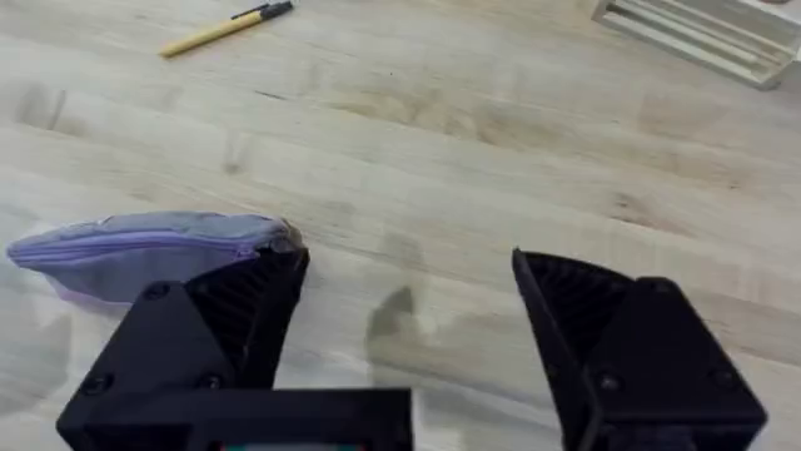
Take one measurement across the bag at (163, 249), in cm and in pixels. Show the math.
Real span ~ 19.6 cm
Opposite edges: (48, 275), (285, 223)
Apparent span = sqrt((285 - 48)**2 + (275 - 223)**2) = 243 px
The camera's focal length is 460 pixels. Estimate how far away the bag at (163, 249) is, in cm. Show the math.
Distance = focal length * real span / apparent span = 460 * 19.6 / 243 = 37.1 cm
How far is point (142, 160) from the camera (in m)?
0.460
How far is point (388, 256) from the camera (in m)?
0.429
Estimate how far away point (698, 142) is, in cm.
44.1
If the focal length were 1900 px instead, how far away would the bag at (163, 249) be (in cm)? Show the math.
Distance = focal length * real span / apparent span = 1900 * 19.6 / 243 = 153.3 cm
